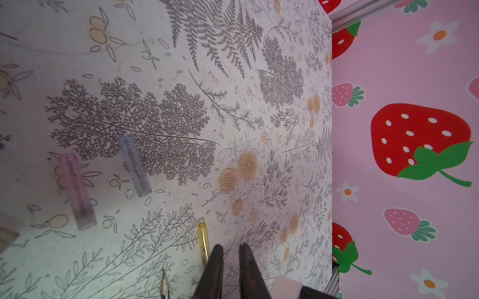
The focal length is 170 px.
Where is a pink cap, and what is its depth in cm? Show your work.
Pixel: (75, 191)
Edge pixels: (64, 153), (87, 228)
Size in pixels = sqrt((87 - 64)**2 + (228 - 153)**2) = 78 px
Real size ~ 4.8 cm
Distance from the camera = focal length * real size / size in pixels = 170 * 4.8 / 78 = 10.5 cm
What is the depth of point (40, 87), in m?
0.097
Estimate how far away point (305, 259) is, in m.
0.363
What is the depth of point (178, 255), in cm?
15.8
